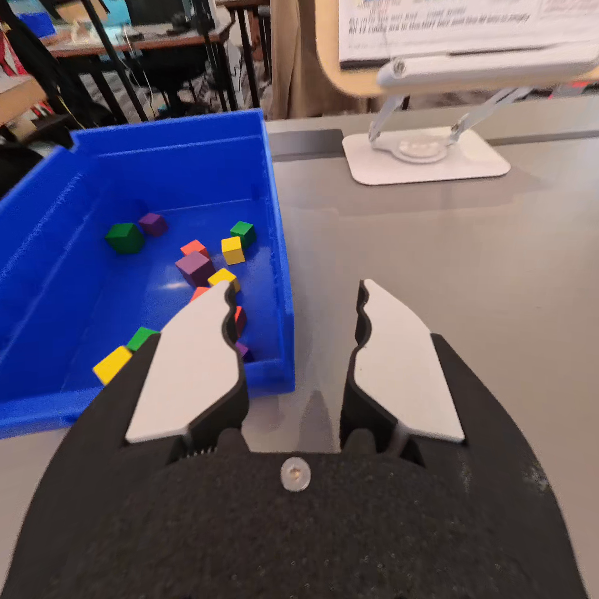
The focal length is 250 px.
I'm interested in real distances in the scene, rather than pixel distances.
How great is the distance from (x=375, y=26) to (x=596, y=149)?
15.98 inches

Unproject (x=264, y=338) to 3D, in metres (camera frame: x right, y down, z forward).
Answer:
(-0.031, 0.035, 0.226)

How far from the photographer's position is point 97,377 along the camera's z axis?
0.21 metres

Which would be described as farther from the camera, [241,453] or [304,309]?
[304,309]

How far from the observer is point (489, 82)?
25.4 centimetres

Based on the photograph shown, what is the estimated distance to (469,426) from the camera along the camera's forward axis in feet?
0.20

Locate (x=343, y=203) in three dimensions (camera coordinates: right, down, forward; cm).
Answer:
(6.0, -13.0, 34.2)

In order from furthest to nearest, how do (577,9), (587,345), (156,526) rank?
(577,9) > (587,345) > (156,526)

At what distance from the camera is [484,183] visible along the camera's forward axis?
1.146 feet

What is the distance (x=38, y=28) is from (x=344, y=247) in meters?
2.93

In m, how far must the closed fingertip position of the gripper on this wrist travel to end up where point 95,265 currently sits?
0.25

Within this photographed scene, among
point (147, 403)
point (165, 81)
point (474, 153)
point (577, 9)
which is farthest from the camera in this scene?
point (165, 81)

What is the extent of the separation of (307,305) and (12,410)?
8.32 inches

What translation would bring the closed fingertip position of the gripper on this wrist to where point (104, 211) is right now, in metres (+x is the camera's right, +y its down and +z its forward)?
(-0.227, -0.094, 0.152)

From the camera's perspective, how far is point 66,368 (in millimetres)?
216

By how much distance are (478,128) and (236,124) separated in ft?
1.44

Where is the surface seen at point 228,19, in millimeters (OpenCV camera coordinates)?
(-514, -2017, 1812)

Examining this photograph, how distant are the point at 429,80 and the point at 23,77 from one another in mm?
695

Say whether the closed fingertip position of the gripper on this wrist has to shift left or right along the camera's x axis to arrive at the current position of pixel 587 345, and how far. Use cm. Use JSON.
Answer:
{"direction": "right", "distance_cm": 23.6}

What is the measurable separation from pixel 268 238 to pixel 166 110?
2.92 m

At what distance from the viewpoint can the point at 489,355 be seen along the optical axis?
0.20 m

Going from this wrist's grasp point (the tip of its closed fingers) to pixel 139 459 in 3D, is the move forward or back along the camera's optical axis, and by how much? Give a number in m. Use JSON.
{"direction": "back", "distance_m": 0.088}

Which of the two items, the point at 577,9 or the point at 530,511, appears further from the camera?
the point at 577,9

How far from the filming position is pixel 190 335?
3.48 inches

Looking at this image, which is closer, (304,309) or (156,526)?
(156,526)

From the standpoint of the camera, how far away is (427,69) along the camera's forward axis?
0.24 metres

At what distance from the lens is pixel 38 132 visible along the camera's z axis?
2.546ft
